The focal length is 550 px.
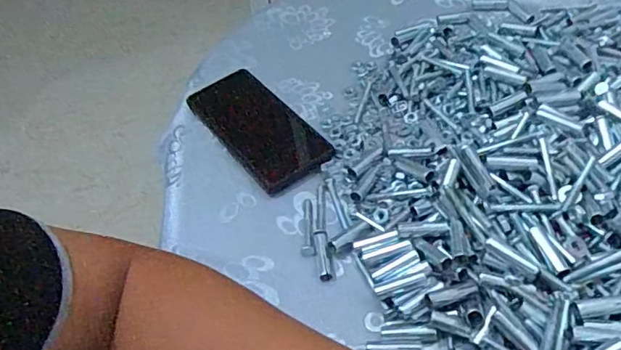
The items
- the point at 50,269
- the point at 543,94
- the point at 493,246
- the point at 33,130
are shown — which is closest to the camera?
the point at 50,269

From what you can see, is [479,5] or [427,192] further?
[479,5]

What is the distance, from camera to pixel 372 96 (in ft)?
1.818

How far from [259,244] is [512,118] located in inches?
9.78

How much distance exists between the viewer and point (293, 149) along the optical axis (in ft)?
1.712

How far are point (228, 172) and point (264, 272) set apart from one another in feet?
0.388

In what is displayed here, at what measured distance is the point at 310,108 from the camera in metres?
0.558

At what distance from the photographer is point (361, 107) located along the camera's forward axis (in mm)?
546

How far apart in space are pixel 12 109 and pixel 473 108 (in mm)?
1626

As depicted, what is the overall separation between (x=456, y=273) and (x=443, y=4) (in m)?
0.379

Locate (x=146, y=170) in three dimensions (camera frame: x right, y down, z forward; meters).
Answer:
(-0.474, -0.014, 1.576)

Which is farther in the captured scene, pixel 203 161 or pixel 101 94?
pixel 101 94

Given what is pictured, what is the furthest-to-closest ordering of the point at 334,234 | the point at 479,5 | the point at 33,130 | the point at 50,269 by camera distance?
the point at 33,130 > the point at 479,5 > the point at 334,234 > the point at 50,269

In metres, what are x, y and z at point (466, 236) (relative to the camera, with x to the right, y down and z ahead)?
(0.121, 0.048, 0.425)

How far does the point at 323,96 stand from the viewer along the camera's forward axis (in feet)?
1.857

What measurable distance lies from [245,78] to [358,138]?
0.482 feet

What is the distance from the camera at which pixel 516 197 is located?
0.434 metres

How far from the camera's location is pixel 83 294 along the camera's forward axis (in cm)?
33.8

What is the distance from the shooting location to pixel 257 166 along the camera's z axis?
0.516 metres

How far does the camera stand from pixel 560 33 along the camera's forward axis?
0.580 m

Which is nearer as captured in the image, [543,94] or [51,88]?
[543,94]

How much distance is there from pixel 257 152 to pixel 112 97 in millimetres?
1379

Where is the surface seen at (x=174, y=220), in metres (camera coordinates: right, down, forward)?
(-0.120, 0.040, 0.481)
